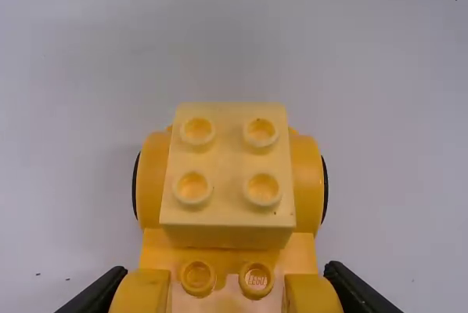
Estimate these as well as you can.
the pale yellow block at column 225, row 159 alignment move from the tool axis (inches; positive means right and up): (0.0, 1.6)
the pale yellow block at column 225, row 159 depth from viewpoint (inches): 3.2
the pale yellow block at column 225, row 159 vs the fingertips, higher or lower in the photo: higher
